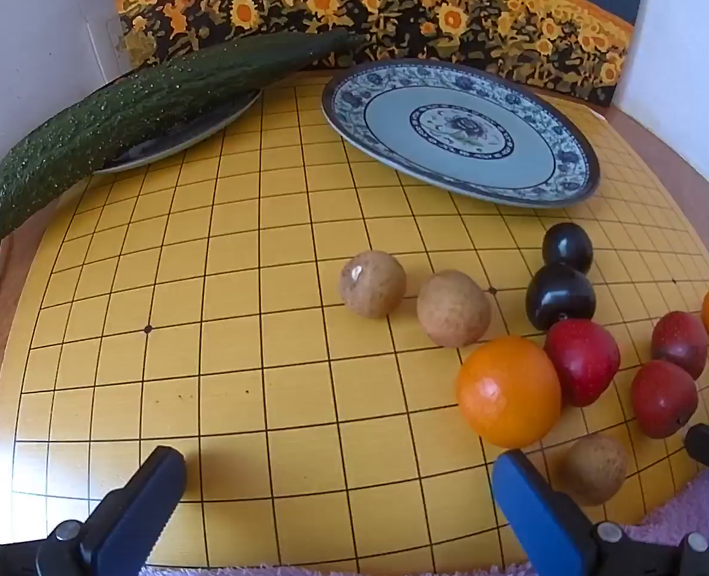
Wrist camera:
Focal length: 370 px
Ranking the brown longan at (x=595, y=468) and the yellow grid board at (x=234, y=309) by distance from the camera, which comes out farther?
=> the yellow grid board
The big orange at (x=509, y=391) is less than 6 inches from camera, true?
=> yep
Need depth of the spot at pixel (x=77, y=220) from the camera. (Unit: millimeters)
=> 168 millimeters
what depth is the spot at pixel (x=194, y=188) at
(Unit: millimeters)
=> 179 millimeters
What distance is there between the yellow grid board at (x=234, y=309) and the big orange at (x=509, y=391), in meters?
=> 0.102 meters
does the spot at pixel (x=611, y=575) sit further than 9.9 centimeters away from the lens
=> nope
